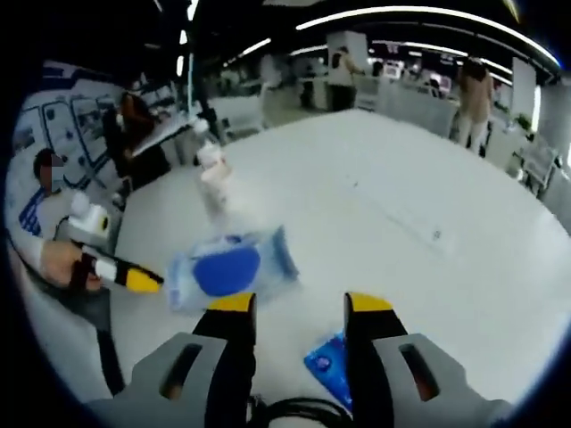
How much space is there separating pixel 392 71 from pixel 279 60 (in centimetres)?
270.3

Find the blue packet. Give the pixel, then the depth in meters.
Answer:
(329, 364), 0.150 meters

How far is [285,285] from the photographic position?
0.23 meters

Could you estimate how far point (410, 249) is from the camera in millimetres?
253

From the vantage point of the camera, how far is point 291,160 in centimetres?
50.5

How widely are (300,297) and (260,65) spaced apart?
16.551ft

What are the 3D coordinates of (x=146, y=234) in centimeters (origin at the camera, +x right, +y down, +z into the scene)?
(-35.5, 6.1, 34.5)

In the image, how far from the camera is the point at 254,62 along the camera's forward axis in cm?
354.5

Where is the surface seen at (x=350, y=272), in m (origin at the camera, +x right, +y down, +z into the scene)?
(0.075, 0.088, 0.244)

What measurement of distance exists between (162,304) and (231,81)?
502.6cm

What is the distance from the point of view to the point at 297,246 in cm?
28.9

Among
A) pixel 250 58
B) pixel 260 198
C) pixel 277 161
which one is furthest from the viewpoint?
pixel 250 58

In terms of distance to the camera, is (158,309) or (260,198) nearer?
(158,309)

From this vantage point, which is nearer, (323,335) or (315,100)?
(323,335)

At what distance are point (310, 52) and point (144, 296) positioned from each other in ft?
16.56

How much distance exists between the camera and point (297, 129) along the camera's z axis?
705 mm

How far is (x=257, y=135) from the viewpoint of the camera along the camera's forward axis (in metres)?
0.71

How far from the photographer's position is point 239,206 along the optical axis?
0.38 metres

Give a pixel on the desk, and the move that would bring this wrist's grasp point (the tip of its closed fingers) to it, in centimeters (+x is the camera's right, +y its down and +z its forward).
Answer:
(429,224), offset (23.3, -2.7, 15.4)

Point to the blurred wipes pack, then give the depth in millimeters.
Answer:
(231, 267), 256 millimeters
